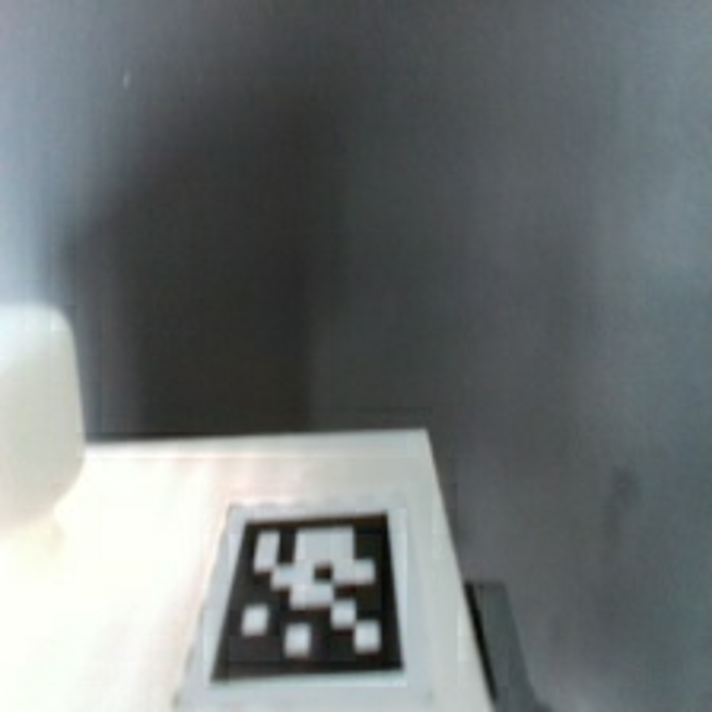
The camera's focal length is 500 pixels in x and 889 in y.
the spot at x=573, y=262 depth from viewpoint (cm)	11
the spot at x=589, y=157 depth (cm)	11
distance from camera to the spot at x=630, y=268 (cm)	11
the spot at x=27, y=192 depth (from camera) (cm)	11
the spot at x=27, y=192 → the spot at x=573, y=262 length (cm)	12
